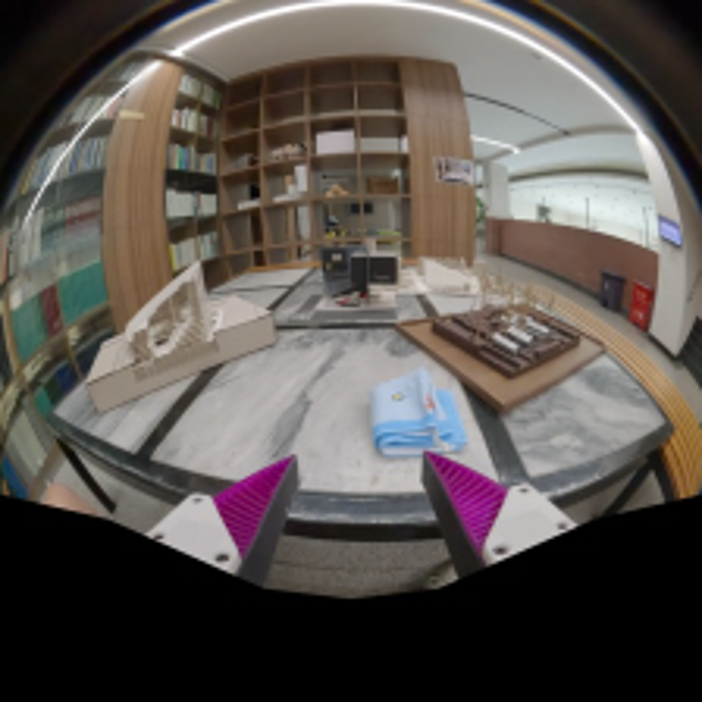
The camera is 11.9 inches above the table.
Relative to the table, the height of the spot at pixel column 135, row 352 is 4.2 inches.
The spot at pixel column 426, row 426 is 1.6 inches above the table.
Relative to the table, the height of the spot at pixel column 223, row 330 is 3.3 inches.
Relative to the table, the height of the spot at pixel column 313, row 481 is 0.0 inches.
